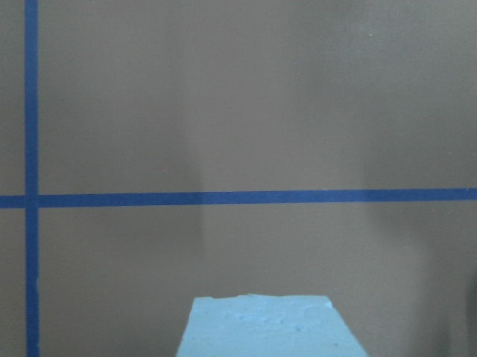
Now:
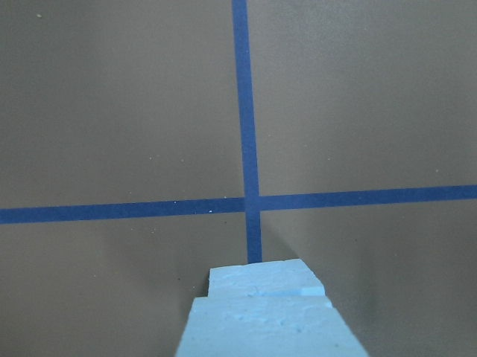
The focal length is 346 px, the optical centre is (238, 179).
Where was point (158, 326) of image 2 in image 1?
[420, 300]
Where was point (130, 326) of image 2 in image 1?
[398, 299]
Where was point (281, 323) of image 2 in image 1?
moved
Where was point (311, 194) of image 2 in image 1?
out of view
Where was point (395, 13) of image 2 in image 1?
out of view
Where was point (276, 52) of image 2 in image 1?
out of view
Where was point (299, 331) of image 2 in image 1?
moved
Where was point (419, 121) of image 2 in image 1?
out of view
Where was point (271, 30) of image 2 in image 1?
out of view
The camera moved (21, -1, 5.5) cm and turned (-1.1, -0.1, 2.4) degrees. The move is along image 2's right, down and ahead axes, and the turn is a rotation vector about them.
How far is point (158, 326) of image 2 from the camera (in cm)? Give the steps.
Same point in image 1: (420, 300)
Lens distortion: small
Corrected for the turn = (420, 300) rotated by (1.1, 0.1, -2.4) degrees = (424, 285)
Disparity in x = 424 - 158 = 266 px
Pixels from centre = 424 - 238 = 186 px
Depth = (focal length × move right - pixels from centre × move ahead) / disparity = (346 × 21 - 186 × 5.5) / 266 = (7266 - 1023) / 266 = 6243 / 266 = 23.5 cm
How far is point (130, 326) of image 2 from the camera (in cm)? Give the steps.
Same point in image 1: (398, 299)
Lens distortion: small
Corrected for the turn = (398, 299) rotated by (1.1, 0.1, -2.4) degrees = (402, 285)
Disparity in x = 402 - 130 = 272 px
Pixels from centre = 402 - 238 = 164 px
Depth = (focal length × move right - pixels from centre × move ahead) / disparity = (346 × 21 - 164 × 5.5) / 272 = (7266 - 902) / 272 = 6364 / 272 = 23.4 cm
